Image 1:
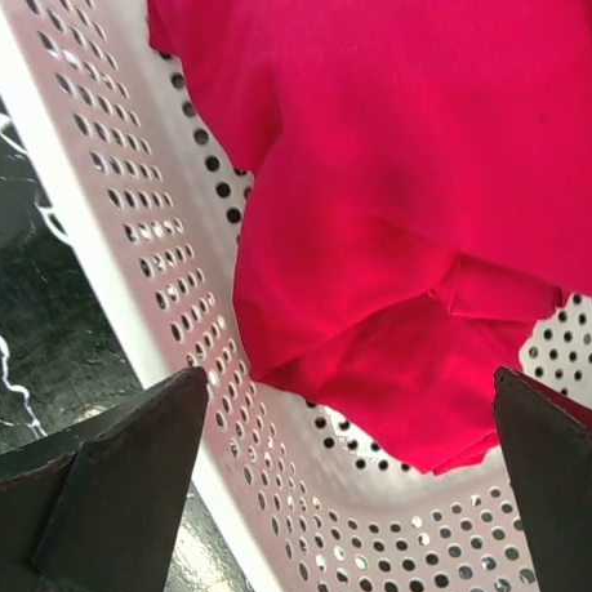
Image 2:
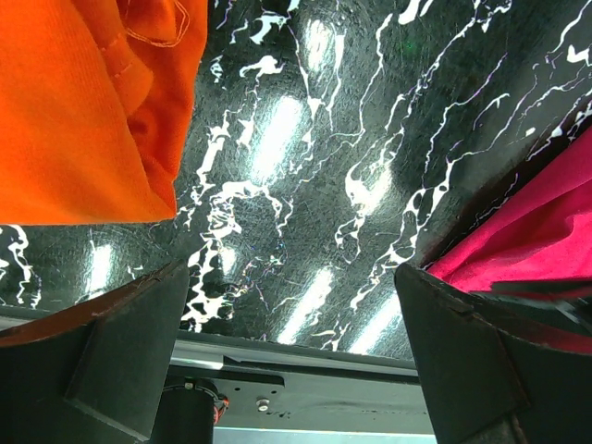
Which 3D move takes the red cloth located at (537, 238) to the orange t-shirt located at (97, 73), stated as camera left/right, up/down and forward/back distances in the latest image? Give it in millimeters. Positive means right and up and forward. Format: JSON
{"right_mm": -219, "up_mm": 40, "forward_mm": -194}
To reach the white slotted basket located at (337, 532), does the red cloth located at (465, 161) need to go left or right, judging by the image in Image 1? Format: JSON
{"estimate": "left"}
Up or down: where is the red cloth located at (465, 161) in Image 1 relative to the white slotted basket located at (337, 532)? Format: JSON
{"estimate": "up"}
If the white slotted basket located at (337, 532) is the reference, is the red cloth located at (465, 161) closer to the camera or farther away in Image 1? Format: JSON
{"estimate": "closer"}
